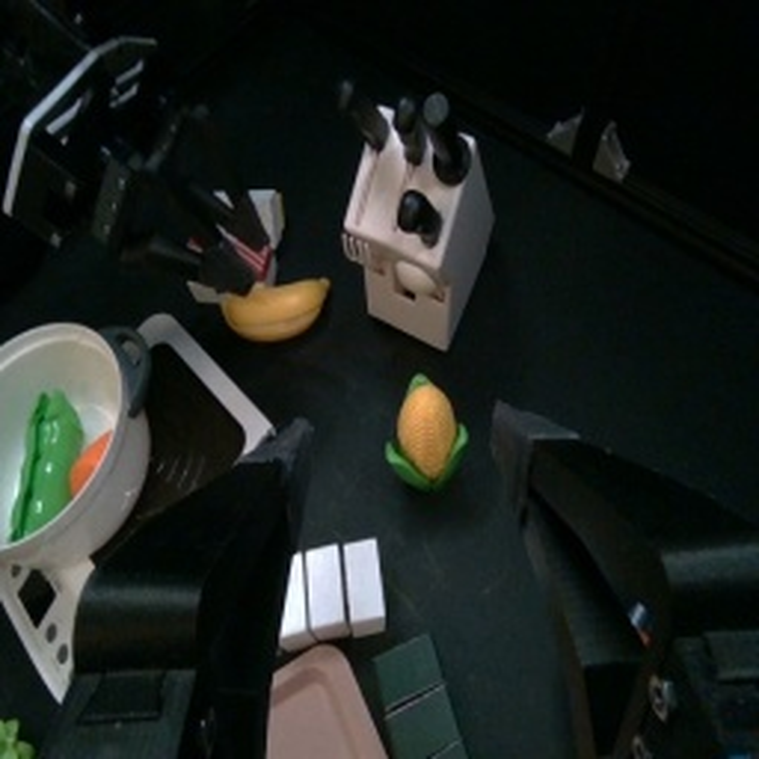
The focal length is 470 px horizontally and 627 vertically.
I'm trying to tell which is farther from the camera, the black table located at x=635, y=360 or the corn. The black table.
What length does the banana have (inches)? No need to be exact. 3 in.
depth from camera for the banana
In inches, please. No need to be exact. 15 in.
How much distance separates the camera from the white knife block (inches)? No need to be exact. 12 in.
